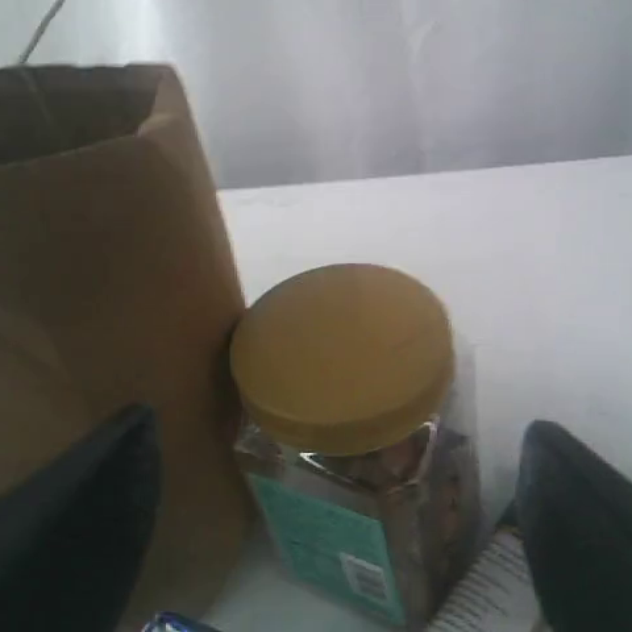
Is the jar at column 346, row 356 within 2 cm of the gripper's line of approach? (yes/no) Answer: no
how far in front of the tool tip is the jar at column 346, row 356, along the approach
In centimetres, please. Roughly is fine. Just the number. Answer: 14
